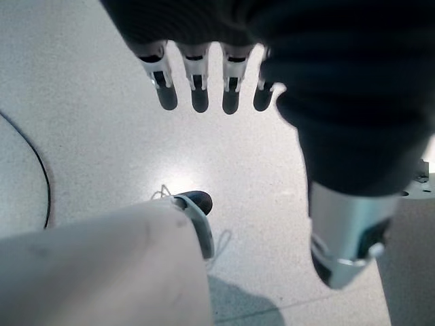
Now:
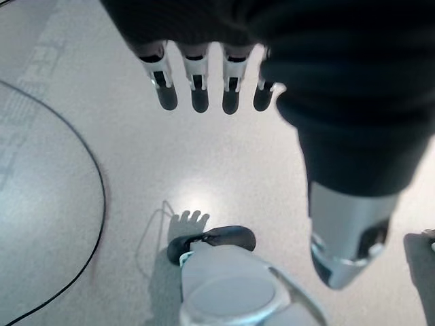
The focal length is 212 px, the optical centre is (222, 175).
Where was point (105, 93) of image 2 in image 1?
[31, 69]
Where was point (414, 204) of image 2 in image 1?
hidden
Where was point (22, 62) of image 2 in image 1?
out of view
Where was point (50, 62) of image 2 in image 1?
out of view
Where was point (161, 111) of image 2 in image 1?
[97, 82]
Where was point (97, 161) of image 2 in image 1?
[32, 144]
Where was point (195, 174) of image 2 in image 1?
[142, 145]
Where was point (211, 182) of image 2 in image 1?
[160, 152]
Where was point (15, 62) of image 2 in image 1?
out of view
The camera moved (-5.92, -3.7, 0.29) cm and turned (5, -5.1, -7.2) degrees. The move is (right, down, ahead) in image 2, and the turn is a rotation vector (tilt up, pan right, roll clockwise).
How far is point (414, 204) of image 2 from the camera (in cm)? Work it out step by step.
In image 1: hidden, so can't triangulate
Estimated depth ≈ 47.7 cm
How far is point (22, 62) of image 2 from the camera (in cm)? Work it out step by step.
In image 1: out of view, so can't triangulate
Estimated depth ≈ 48.5 cm
